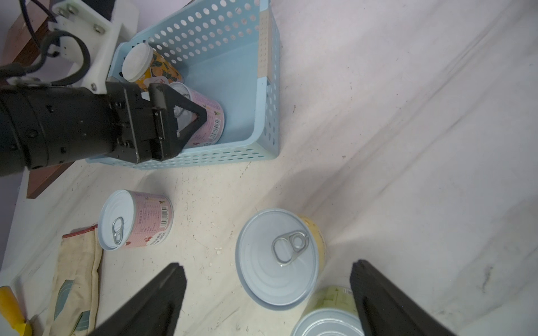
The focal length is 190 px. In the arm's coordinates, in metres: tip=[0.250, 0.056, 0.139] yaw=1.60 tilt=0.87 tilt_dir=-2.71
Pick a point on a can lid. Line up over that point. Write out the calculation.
Can lid: pixel (277, 257)
Spot straight below the gripper: (301, 256)
Error right in the image ≈ -0.021 m
Error up in the image ≈ -0.001 m
Image right, in the arm's axes = (cos(yaw), sin(yaw)) = (cos(1.60), sin(1.60)) = (-0.029, 1.000)
Image up, in the arm's axes = (-sin(yaw), cos(yaw)) = (-1.000, -0.029)
Move = error right × image right + error up × image up = -0.021 × (-0.029, 1.000) + (-0.001) × (-1.000, -0.029) = (0.002, -0.021) m
Target = tip + move = (0.250, 0.056) + (0.002, -0.021) = (0.252, 0.035) m
Distance to move = √(0.002² + (-0.021)²) = 0.021 m
Lined up before the move (within 0.02 m)? 0.021 ≥ 0.02, so no
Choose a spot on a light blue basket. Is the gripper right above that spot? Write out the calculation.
Light blue basket: pixel (219, 39)
Spot straight below the gripper: (301, 256)
Error right in the image ≈ -0.127 m
Error up in the image ≈ 0.299 m
Image right, in the arm's axes = (cos(yaw), sin(yaw)) = (cos(1.60), sin(1.60)) = (-0.029, 1.000)
Image up, in the arm's axes = (-sin(yaw), cos(yaw)) = (-1.000, -0.029)
Move = error right × image right + error up × image up = -0.127 × (-0.029, 1.000) + 0.299 × (-1.000, -0.029) = (-0.295, -0.136) m
Target = tip + move = (0.250, 0.056) + (-0.295, -0.136) = (-0.045, -0.080) m
Distance to move = √((-0.295)² + (-0.136)²) = 0.325 m
Lined up (within 0.02 m)? 0.325 ≥ 0.02, so no
